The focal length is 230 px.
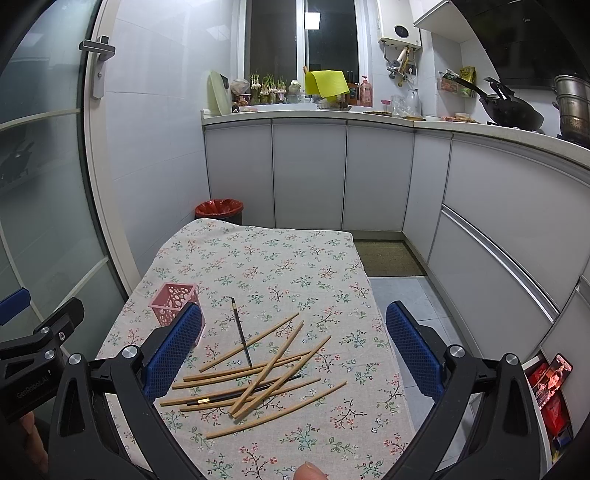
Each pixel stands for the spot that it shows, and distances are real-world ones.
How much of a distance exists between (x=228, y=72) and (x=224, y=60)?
114 mm

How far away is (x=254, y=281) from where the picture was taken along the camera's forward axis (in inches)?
22.15

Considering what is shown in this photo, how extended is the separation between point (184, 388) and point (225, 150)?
3.842 ft

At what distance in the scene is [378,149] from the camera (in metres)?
1.111

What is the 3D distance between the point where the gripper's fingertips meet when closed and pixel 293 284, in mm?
432

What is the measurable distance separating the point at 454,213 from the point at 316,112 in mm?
817

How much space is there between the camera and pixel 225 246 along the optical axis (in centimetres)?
71.0

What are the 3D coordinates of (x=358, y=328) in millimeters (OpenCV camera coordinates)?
(126, 173, 419)

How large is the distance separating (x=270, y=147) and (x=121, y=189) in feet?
2.607

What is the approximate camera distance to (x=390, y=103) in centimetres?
136.0

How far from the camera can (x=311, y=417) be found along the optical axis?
259mm

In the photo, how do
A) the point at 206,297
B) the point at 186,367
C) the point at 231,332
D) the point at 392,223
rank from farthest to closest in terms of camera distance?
the point at 392,223 > the point at 206,297 > the point at 231,332 > the point at 186,367

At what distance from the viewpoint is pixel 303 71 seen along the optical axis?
1.451 meters

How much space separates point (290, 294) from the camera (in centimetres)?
52.0

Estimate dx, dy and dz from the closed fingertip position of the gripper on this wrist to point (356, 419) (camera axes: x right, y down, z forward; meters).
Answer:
(0.088, 0.224, 0.119)

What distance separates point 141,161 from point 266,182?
28.06 inches

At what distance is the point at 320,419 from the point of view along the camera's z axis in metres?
0.255

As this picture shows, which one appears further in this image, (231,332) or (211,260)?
(211,260)

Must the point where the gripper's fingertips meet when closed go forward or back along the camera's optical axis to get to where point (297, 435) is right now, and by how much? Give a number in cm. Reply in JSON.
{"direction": "forward", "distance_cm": 10.3}

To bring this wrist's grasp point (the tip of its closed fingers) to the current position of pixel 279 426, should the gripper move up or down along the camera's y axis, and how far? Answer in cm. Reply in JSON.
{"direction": "down", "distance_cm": 22.9}

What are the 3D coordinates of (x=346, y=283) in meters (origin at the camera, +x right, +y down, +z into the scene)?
(0.126, 0.104, 0.551)

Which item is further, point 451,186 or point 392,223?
point 392,223

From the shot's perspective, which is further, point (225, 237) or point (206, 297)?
point (225, 237)

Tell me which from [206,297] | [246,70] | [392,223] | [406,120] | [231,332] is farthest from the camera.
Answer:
[246,70]

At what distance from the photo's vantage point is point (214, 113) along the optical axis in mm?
1150

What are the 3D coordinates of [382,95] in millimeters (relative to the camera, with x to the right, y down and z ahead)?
(670, -1121, 1389)

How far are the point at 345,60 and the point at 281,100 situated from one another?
664mm
